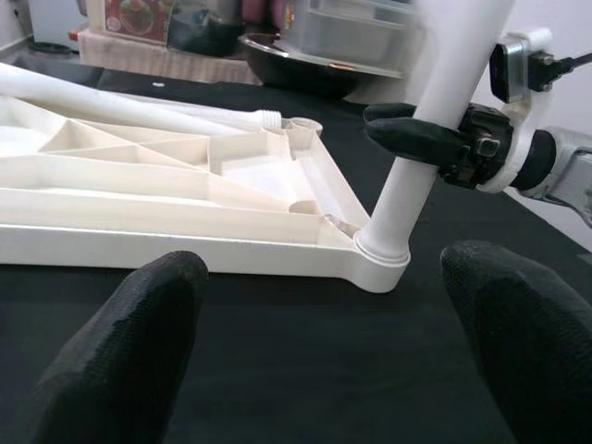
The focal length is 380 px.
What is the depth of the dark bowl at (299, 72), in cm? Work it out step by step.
True size ≈ 25.4 cm
Edges: (245, 49), (348, 94)
Size in pixels = sqrt((348 - 245)^2 + (94 - 49)^2) = 112 px
Distance = focal length * true size / size in pixels = 380 * 25.4 / 112 = 86.2 cm
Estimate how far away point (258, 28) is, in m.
1.04
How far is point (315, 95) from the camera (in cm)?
86.0
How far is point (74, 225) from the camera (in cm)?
31.0
